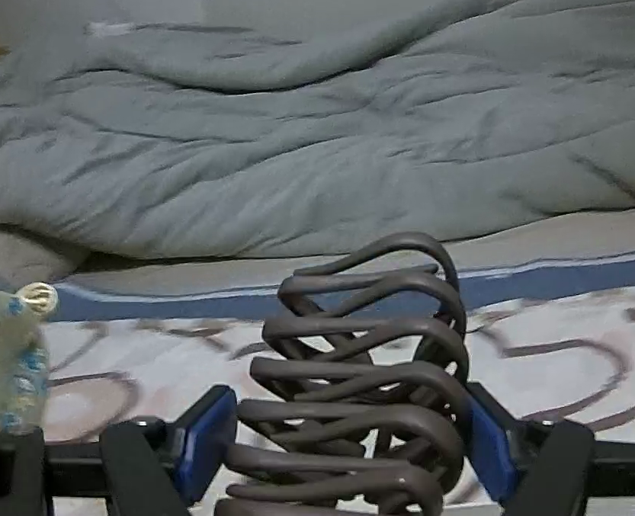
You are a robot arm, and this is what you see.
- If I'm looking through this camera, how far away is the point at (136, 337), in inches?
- 24.9 in.
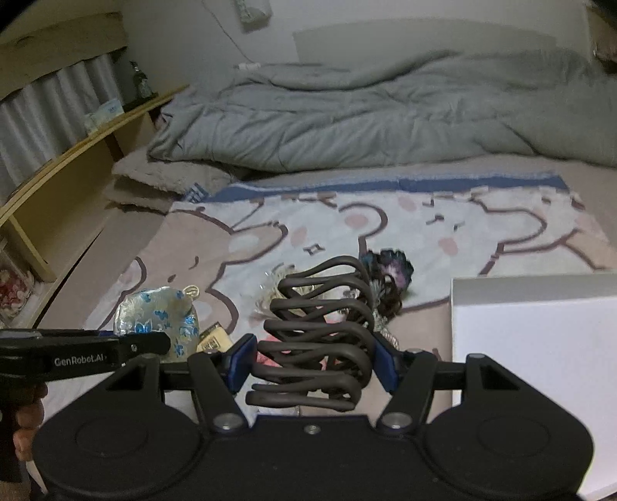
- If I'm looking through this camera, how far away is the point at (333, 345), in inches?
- 4.6 in.
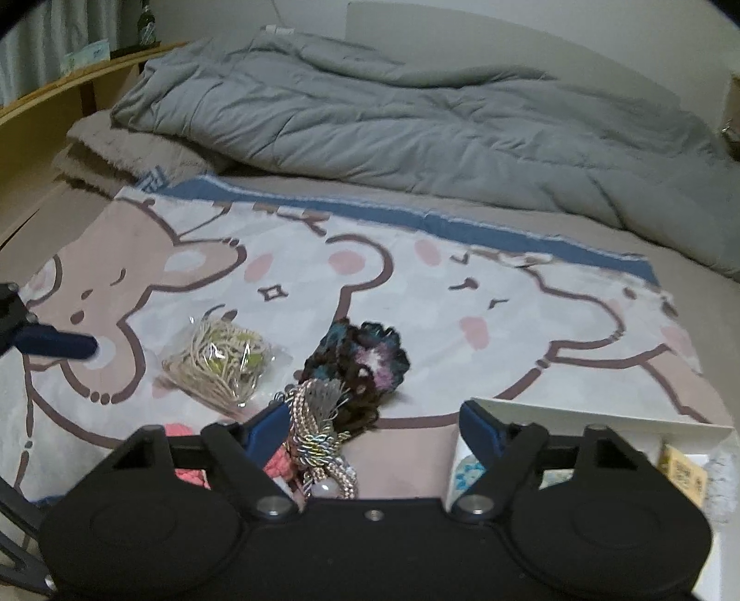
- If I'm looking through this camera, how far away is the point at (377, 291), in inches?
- 14.8 in.
